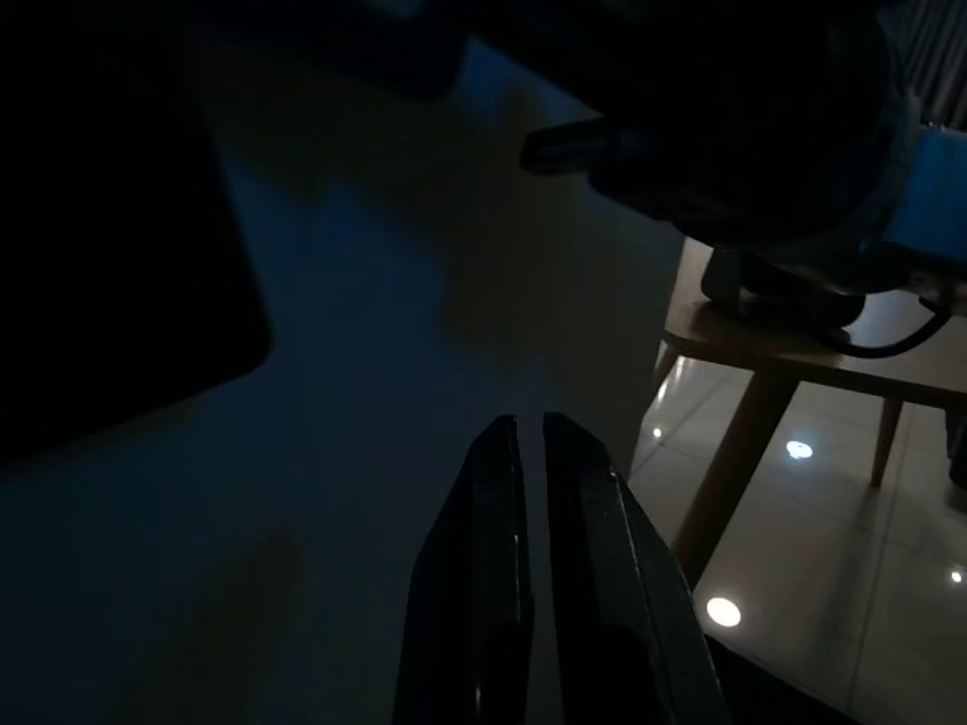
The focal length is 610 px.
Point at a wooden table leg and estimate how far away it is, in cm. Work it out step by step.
Location: (766, 396)
Edges: (710, 467), (747, 485)
Span in pixels = sqrt((747 - 710)^2 + (485 - 467)^2) = 41 px
Real span ≈ 4.7 cm
Distance from the camera = focal length * real span / span in pixels = 610 * 4.7 / 41 = 69.9 cm
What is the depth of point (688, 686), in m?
0.062
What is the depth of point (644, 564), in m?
0.073
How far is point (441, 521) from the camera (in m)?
0.083
